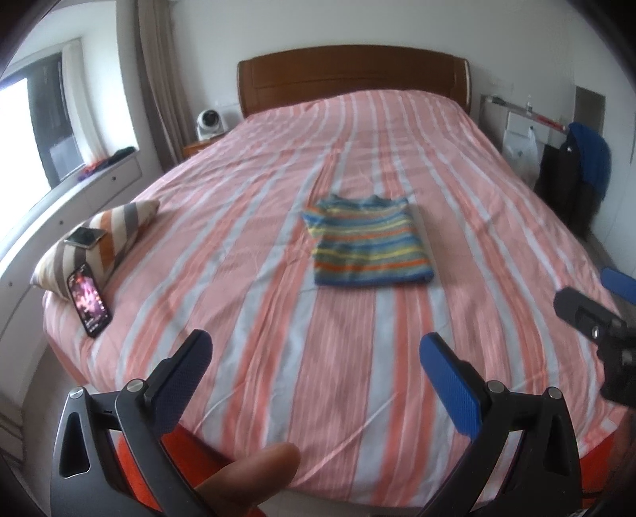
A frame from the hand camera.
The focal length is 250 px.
More than 27 inches between the camera and the point at (x=228, y=347)?
(a) Yes (b) No
b

What is the distance between the camera and the point at (x=448, y=354)?
(a) 2.1 inches (b) 5.2 inches (c) 8.3 inches (d) 3.3 inches
d

Is the distance from the camera to the point at (x=173, y=244) greater than the distance to the point at (x=226, y=133)?
(a) No (b) Yes
a

I need to know if the point at (x=393, y=134) is closer than 70 inches to the camera.
(a) No (b) Yes
b

Estimate how far the point at (x=233, y=122) lies from the point at (x=448, y=354) in the physical scene.
(a) 45.8 inches (b) 93.8 inches
b

Determine the additional camera distance of the point at (x=233, y=122) over the point at (x=134, y=164).
(a) 54.6 inches (b) 27.1 inches (c) 13.4 inches
c

Roughly how far is the point at (x=228, y=347) from the point at (x=226, y=133) in the actual scene?
(a) 80.0 inches (b) 125.1 inches (c) 51.2 inches
a

